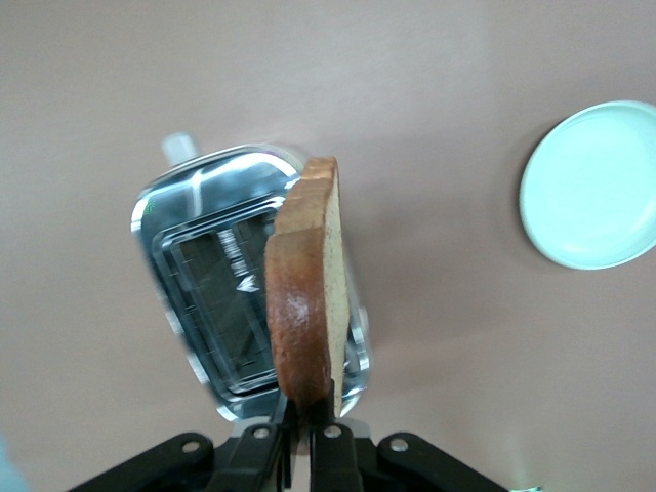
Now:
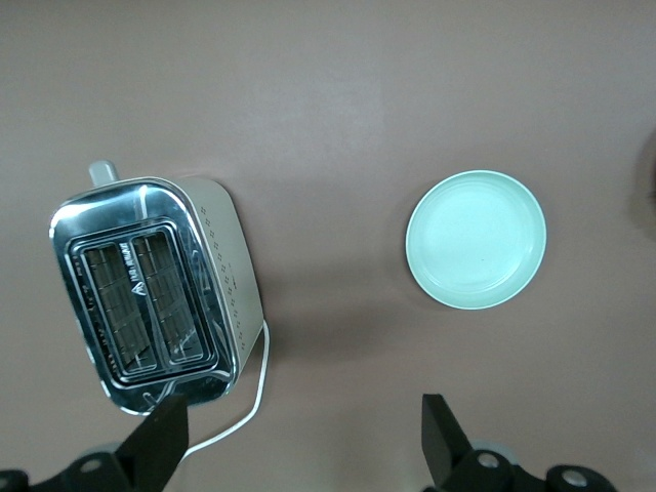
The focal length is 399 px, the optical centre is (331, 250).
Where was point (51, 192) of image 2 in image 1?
[107, 181]
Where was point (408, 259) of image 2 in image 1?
[522, 217]
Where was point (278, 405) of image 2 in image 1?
[378, 392]
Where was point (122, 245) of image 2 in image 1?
[222, 233]
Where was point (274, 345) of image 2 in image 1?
[373, 328]
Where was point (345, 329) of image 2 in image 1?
[450, 304]
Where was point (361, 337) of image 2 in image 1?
[468, 311]
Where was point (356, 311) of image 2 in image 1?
[461, 282]
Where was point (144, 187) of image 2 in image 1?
[243, 158]
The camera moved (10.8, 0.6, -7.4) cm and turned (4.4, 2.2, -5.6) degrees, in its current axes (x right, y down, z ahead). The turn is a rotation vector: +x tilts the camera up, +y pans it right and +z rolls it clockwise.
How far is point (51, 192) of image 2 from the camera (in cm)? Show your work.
Match in image 1: (107, 181)
Lens distortion: small
With the camera's turn undone = (107, 181) rotated by (-4.4, -2.2, 5.6) degrees = (96, 189)
Disparity in x = 96 - 51 = 45 px
Pixels from centre = 96 - 331 = -235 px
Depth = (focal length × move right - pixels from centre × move ahead) / disparity = (399 × 10.8 - (-235) × (-7.4)) / 45 = (4309.2 - 1739) / 45 = 2570.2 / 45 = 57.1 cm
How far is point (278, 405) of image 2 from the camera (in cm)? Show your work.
Match in image 1: (378, 392)
Lens distortion: small
With the camera's turn undone = (378, 392) rotated by (-4.4, -2.2, 5.6) degrees = (348, 430)
Disparity in x = 348 - 278 = 70 px
Pixels from centre = 348 - 331 = 17 px
Depth = (focal length × move right - pixels from centre × move ahead) / disparity = (399 × 10.8 - 17 × (-7.4)) / 70 = (4309.2 - (-125.8)) / 70 = 4435 / 70 = 63.4 cm
